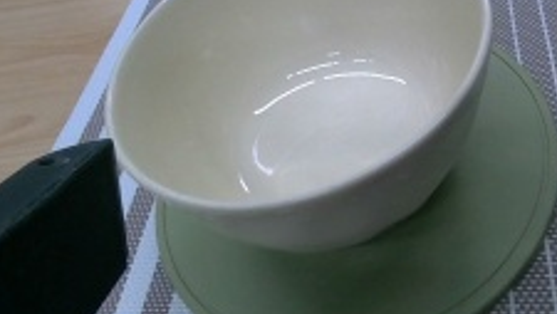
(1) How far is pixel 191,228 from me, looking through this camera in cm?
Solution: 21.8 cm.
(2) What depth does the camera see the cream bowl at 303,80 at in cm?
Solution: 22.3 cm.
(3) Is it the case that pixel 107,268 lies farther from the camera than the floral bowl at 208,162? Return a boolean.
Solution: Floral bowl not found.
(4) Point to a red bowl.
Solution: Not in the image.
